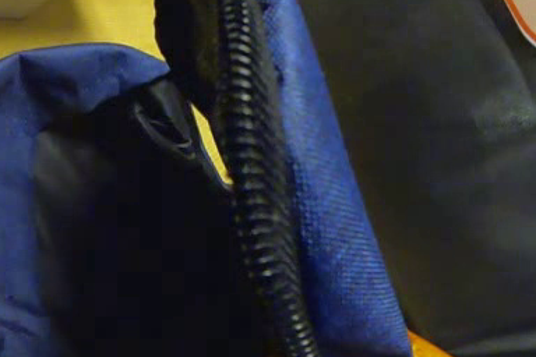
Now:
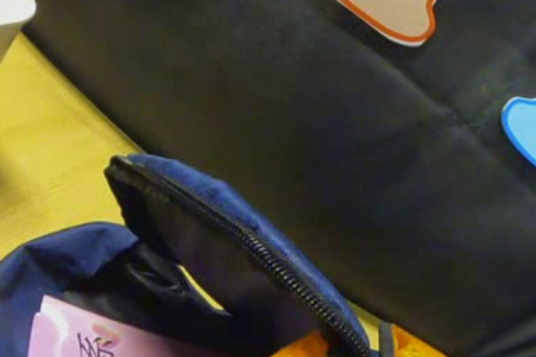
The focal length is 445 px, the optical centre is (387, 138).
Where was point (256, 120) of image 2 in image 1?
[359, 64]
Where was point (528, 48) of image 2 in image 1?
out of view
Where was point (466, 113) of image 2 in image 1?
out of view
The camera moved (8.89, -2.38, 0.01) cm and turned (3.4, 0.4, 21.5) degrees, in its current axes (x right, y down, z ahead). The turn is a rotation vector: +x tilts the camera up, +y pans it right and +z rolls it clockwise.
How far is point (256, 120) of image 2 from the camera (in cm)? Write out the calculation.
Match in image 1: (359, 64)
Lens distortion: too large to triangulate
Estimated depth ≈ 49.4 cm
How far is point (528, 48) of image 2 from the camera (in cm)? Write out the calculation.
Match in image 1: out of view, so can't triangulate
Estimated depth ≈ 46.0 cm
